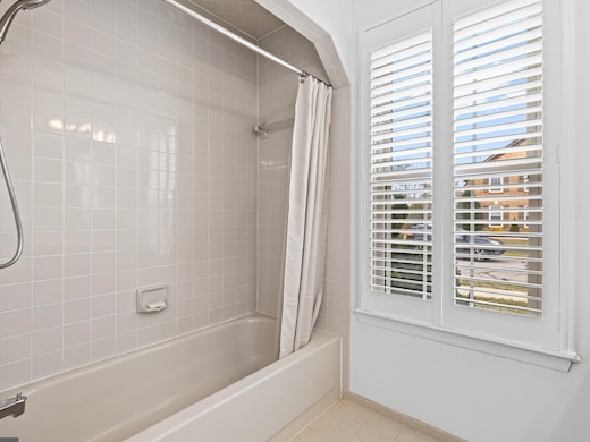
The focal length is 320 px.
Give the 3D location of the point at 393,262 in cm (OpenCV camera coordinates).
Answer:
(55, 23, 178)

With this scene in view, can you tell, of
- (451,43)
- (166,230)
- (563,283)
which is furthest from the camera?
(166,230)

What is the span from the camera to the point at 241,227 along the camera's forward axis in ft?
7.78

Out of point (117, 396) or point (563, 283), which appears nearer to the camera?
point (563, 283)

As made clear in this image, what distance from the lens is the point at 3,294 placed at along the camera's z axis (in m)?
1.40

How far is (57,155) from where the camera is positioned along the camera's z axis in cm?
153

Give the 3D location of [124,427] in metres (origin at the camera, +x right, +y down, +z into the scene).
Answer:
(-0.87, 1.06, 1.68)

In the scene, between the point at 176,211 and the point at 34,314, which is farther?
the point at 176,211

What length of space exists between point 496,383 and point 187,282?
174 cm

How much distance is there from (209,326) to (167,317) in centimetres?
32

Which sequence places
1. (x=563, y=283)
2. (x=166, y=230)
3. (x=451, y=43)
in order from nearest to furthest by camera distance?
1. (x=563, y=283)
2. (x=451, y=43)
3. (x=166, y=230)

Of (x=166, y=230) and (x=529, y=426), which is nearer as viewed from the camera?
(x=529, y=426)

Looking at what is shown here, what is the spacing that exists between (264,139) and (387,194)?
1082 millimetres

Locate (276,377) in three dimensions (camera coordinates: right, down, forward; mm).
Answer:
(-89, 764, 1574)

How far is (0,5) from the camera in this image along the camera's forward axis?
1394mm

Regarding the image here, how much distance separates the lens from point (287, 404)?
1638 mm

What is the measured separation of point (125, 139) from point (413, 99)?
154 cm

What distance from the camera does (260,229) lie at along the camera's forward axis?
2.48m

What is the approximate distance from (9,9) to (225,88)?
1185 mm

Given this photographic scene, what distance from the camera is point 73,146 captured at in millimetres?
1576

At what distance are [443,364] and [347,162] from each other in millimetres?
1211

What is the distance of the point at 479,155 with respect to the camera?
1.47m

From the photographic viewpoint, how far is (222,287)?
88.9 inches
